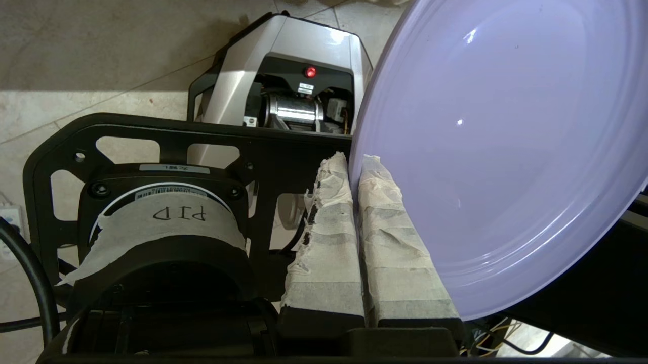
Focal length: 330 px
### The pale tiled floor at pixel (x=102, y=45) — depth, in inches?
31.4 in, roughly.

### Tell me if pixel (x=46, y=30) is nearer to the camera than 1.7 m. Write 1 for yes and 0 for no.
1

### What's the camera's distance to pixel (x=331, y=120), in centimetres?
Its depth is about 92.4 cm.

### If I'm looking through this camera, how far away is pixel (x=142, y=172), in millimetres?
Roughly 215 mm from the viewpoint.

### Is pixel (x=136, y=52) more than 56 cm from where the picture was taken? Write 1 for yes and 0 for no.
1

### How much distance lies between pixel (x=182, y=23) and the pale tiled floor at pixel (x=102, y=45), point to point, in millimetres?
I'd say 199 mm.

